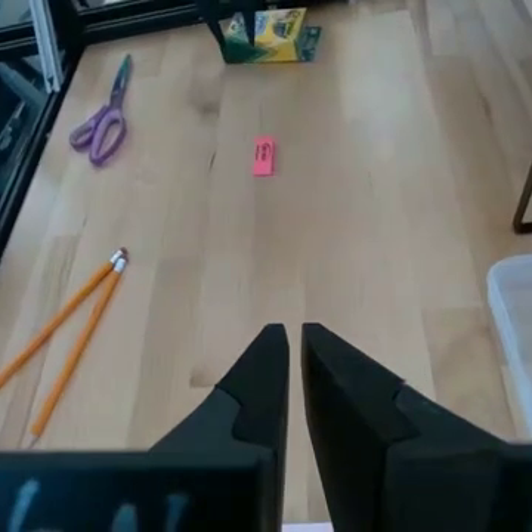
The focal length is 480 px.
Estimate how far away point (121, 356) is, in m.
0.42
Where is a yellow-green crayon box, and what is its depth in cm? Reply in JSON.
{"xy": [285, 39], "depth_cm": 57.2}
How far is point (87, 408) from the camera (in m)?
0.40
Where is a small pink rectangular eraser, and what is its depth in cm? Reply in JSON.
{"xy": [262, 169], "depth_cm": 50.2}
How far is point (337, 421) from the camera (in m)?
0.08
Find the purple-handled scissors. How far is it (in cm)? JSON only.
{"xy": [87, 138], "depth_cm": 58.7}
